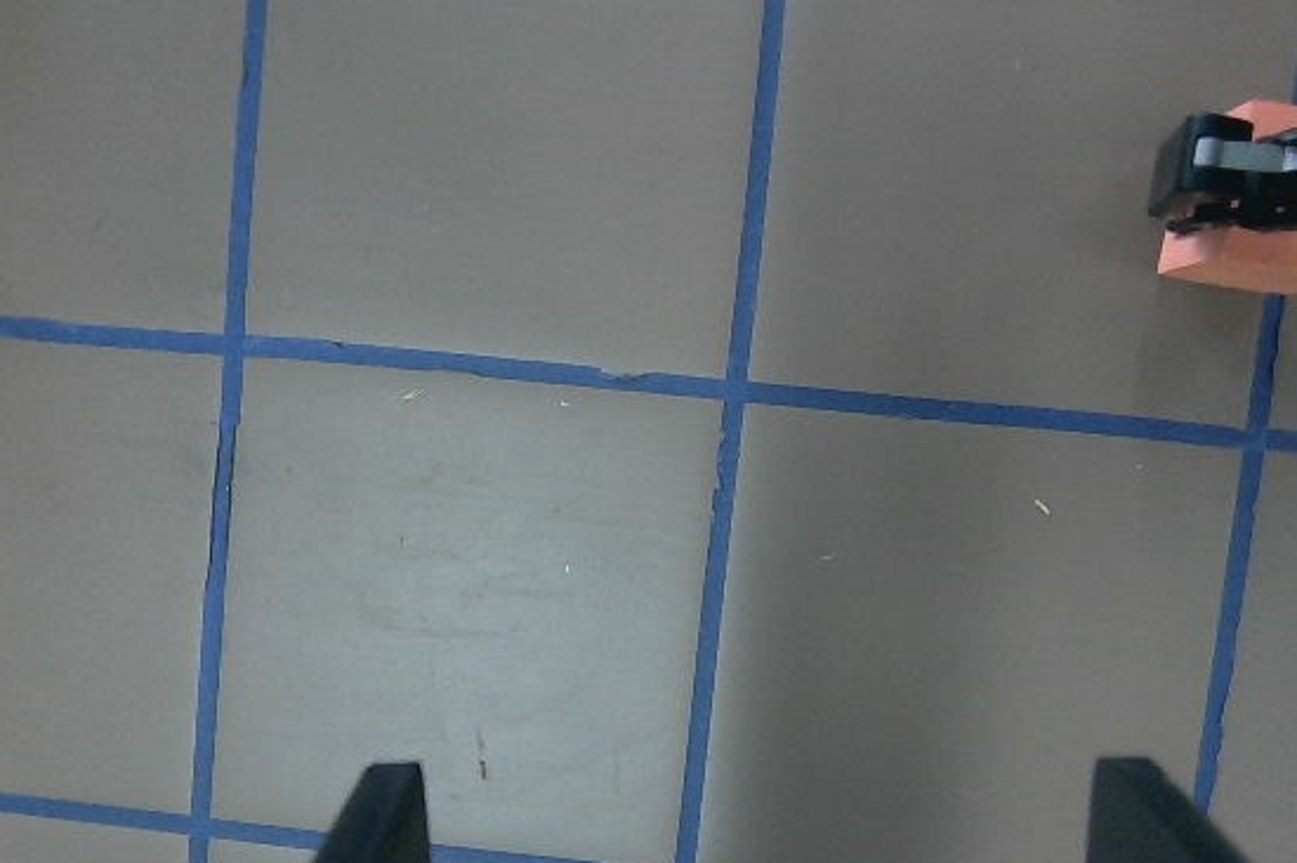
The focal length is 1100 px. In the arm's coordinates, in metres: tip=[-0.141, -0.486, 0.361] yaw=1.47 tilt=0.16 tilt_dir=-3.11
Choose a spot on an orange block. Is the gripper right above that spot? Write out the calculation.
Orange block: at (1220, 258)
Spot straight below the gripper: (736, 558)
Offset right in the picture ≈ 0.199 m
Offset up in the picture ≈ 0.127 m
Picture right, in the arm's axes = (cos(yaw), sin(yaw)) = (cos(1.47), sin(1.47)) = (0.101, 0.995)
Picture up, in the arm's axes = (-sin(yaw), cos(yaw)) = (-0.995, 0.101)
Move = offset right × picture right + offset up × picture up = 0.199 × (0.101, 0.995) + 0.127 × (-0.995, 0.101) = (-0.106, 0.211) m
New position = tip + move = (-0.141, -0.486) + (-0.106, 0.211) = (-0.247, -0.275) m
Distance to move = √((-0.106)² + 0.211²) = 0.236 m
Lined up (within 0.02 m)? 0.236 ≥ 0.02, so no
